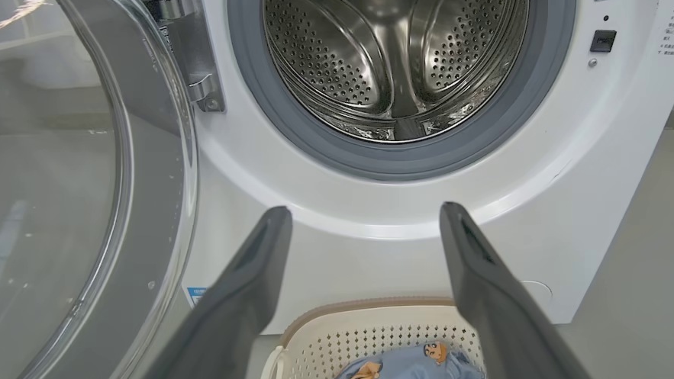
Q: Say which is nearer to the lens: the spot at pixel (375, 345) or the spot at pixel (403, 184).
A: the spot at pixel (403, 184)
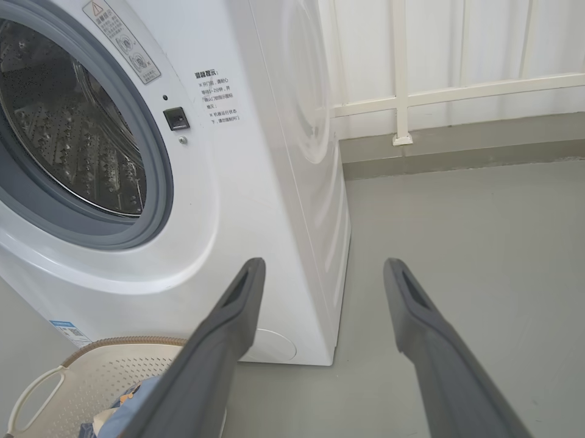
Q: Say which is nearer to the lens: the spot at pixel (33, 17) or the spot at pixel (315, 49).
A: the spot at pixel (33, 17)
